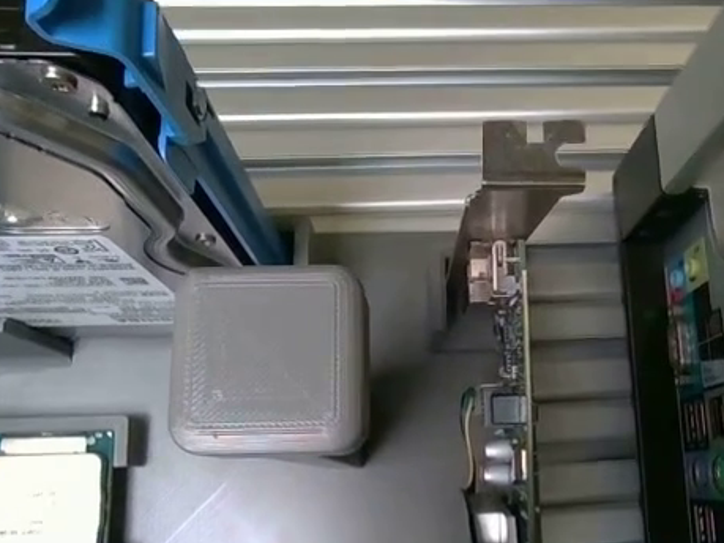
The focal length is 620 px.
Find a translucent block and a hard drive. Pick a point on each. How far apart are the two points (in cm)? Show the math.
Translucent block: pixel (270, 362), depth ≈ 9.0 cm
Hard drive: pixel (35, 183), depth ≈ 11.3 cm
Difference in the image plane ≈ 6.0 cm
Depth difference = 11.3 − 9.0 = 2.3 cm
Total distance = √(difference in the image plane² + depth difference²) = √(6.0² + 2.3²) = 6.4 cm
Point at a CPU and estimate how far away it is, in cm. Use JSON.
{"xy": [35, 513], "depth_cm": 20.3}
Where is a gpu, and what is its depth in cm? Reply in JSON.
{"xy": [496, 434], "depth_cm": 15.3}
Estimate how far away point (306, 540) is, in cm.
21.9
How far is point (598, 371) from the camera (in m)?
0.24
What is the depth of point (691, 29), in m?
0.27
